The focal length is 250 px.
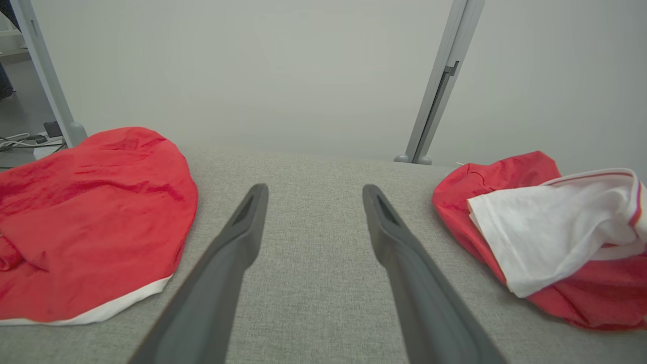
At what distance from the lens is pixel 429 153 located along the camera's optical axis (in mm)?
728

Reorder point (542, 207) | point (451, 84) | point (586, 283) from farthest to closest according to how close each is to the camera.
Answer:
1. point (451, 84)
2. point (542, 207)
3. point (586, 283)

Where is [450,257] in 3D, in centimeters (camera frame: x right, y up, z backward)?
(12.3, -8.1, -23.7)

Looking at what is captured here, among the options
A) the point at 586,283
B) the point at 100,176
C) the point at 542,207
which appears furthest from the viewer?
the point at 100,176

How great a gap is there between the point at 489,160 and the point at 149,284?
835 millimetres

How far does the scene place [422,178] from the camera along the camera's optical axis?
36.0 centimetres

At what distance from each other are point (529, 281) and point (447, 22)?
566 millimetres

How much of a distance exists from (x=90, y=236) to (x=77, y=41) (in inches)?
27.52

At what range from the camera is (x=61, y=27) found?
1.869ft

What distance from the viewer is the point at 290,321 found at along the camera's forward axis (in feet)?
0.59

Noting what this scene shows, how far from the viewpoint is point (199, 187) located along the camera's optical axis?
0.986ft

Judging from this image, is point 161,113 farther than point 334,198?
Yes

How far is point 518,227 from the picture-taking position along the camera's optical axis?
8.45 inches

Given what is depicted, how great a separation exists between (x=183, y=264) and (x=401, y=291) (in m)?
0.21

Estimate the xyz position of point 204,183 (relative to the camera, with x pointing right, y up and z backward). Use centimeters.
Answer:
(-14.8, -1.2, -30.7)

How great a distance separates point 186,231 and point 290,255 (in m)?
0.10

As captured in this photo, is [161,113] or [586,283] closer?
[586,283]

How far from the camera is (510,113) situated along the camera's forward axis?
0.65m

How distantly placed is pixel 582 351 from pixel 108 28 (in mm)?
956

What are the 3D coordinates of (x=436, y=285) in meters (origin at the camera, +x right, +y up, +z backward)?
(0.028, -0.028, -0.061)

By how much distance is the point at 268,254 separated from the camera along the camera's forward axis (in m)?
0.23

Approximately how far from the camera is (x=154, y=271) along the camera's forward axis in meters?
0.19

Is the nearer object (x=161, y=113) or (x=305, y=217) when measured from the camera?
(x=305, y=217)
